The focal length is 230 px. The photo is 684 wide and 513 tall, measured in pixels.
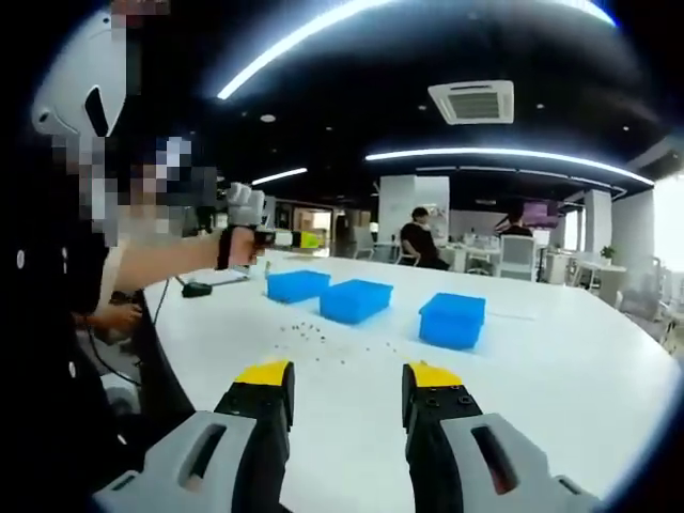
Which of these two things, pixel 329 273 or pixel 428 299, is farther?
pixel 329 273

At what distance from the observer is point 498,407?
0.176 meters

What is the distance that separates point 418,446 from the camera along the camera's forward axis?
5.2cm

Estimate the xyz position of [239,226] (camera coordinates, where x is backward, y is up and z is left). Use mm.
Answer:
(-354, 55, 184)

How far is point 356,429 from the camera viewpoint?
17.7cm

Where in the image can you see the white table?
(556, 374)

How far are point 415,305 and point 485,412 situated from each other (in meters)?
0.404

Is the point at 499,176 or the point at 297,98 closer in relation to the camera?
the point at 297,98

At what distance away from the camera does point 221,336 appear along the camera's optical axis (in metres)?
0.344

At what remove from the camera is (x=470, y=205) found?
14.711 ft

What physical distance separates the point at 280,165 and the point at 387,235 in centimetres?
289.4

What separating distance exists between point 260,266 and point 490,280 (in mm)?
1096

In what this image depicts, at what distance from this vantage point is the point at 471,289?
73.5 cm

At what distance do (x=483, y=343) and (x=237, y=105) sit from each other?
11.291 feet

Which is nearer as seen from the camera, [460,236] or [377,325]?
[377,325]

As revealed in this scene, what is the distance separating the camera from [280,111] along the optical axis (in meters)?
2.607

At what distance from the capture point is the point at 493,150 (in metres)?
2.814

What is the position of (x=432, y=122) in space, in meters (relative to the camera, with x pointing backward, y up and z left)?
(-2.596, 1.907, -1.190)
